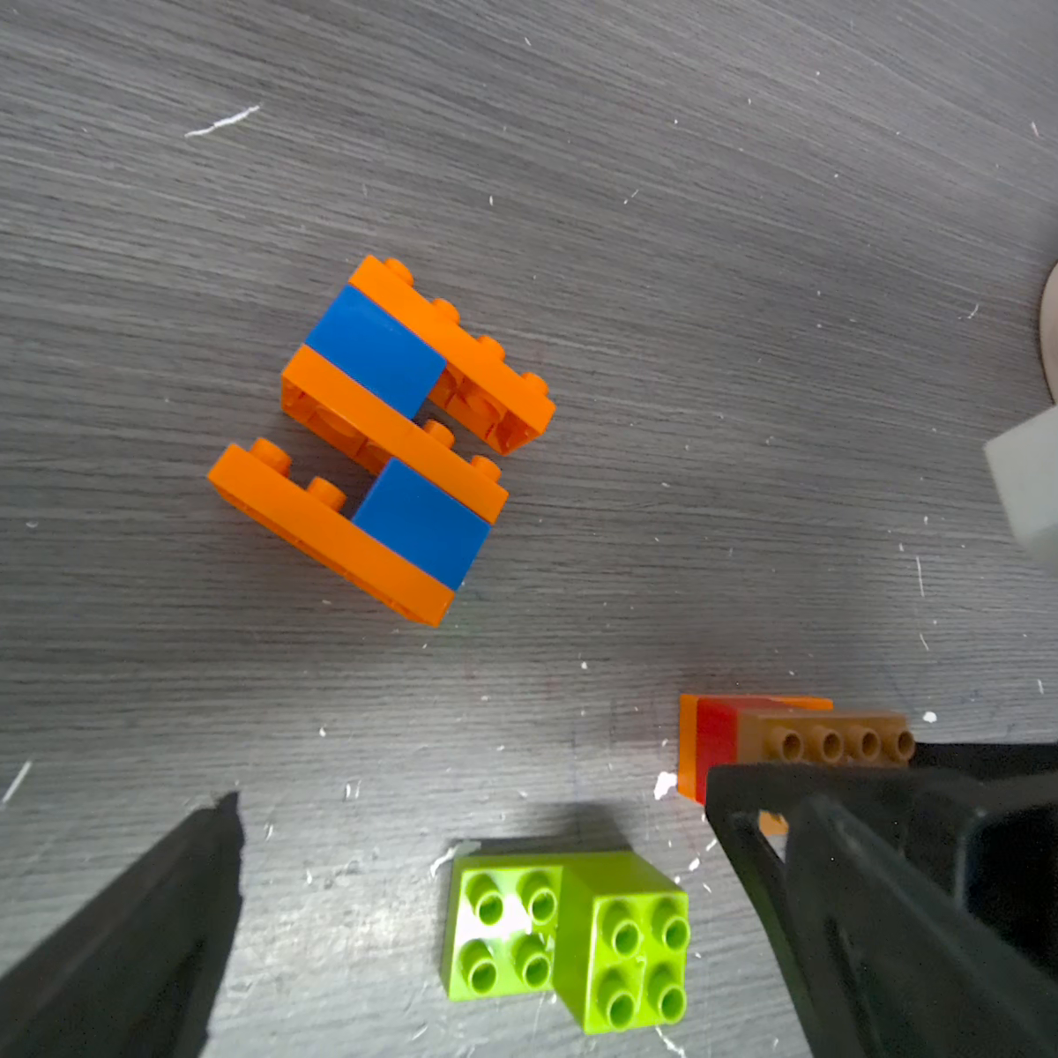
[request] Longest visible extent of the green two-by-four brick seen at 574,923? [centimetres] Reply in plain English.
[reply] It's about 6.8 cm long.
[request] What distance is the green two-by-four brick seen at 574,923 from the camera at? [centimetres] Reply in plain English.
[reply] 16.6 cm from the camera.
